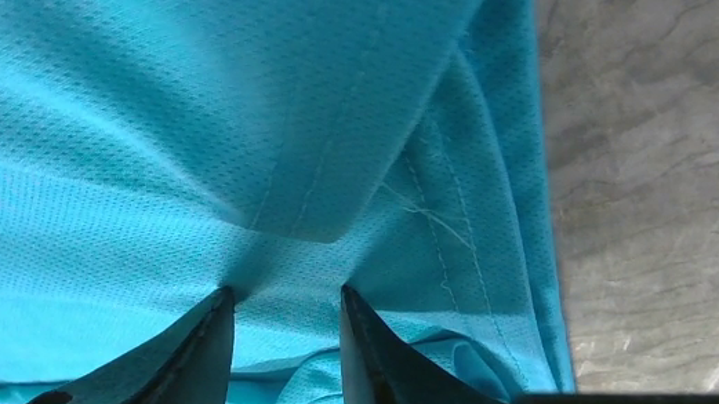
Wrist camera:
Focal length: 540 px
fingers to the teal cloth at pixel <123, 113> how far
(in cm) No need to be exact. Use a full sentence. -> The gap from the gripper tips to the teal cloth at pixel <123, 113> is around 7cm.
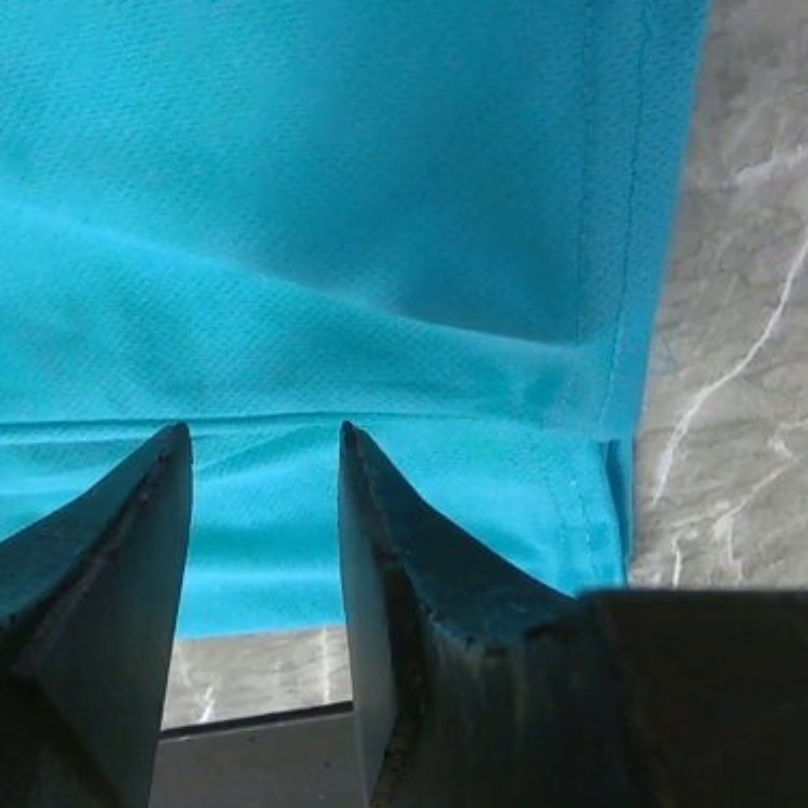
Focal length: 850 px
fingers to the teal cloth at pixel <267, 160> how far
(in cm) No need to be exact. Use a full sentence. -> The gap from the gripper tips to the teal cloth at pixel <267, 160> is around 5cm.
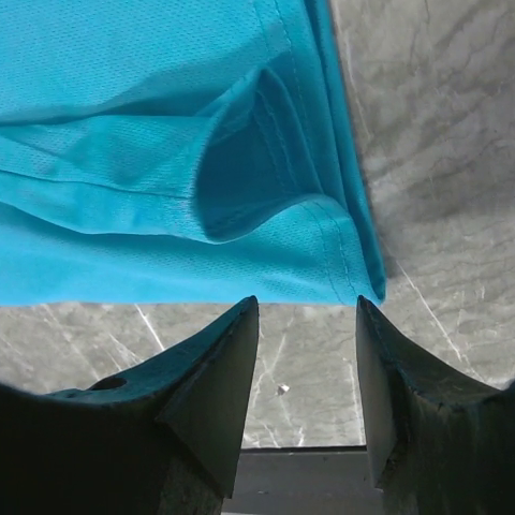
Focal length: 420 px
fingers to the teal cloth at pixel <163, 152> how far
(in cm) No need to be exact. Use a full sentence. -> The gap from the gripper tips to the teal cloth at pixel <163, 152> is around 7cm.
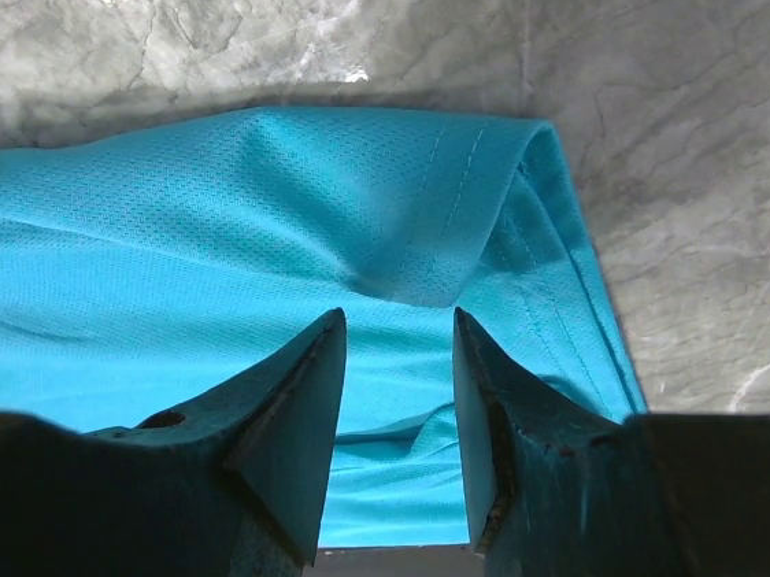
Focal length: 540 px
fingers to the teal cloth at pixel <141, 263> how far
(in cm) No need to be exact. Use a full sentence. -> The gap from the gripper tips to the teal cloth at pixel <141, 263> is around 8cm.
